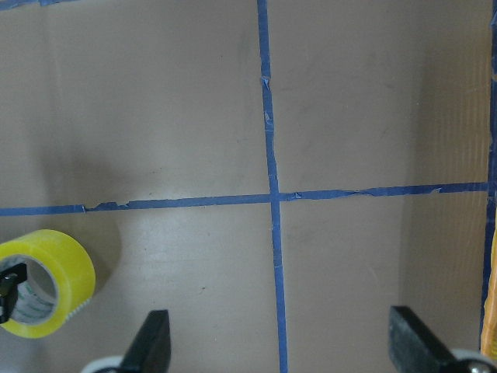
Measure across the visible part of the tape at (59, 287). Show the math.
Real size ≈ 11.7 cm
Opposite edges: (46, 230), (49, 334)
Size in the image = √((49 − 46)² + (334 − 230)²) = 104 px
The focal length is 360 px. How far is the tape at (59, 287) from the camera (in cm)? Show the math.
Distance from the camera = focal length × real size ÷ size in the image = 360 × 11.7 ÷ 104 = 40.5 cm
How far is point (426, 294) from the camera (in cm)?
41.4
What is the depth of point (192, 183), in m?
0.41
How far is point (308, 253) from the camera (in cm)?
41.8
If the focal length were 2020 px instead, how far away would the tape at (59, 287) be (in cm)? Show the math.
Distance from the camera = focal length × real size ÷ size in the image = 2020 × 11.7 ÷ 104 = 227.2 cm
